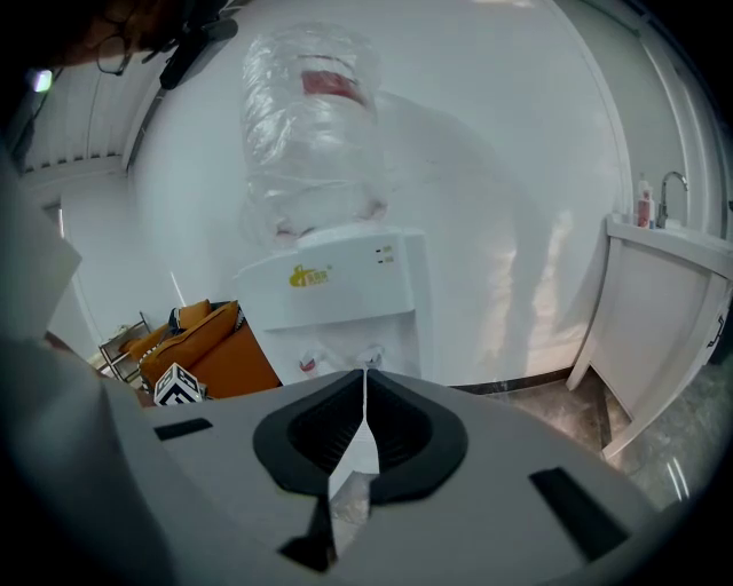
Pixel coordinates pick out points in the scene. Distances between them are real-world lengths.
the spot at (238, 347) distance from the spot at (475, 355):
100.8 centimetres
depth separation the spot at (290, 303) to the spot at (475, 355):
36.7 centimetres
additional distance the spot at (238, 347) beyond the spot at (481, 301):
15.6 centimetres
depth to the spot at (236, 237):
66.6 centimetres
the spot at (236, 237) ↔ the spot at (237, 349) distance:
51.4 centimetres
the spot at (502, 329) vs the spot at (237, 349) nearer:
the spot at (502, 329)
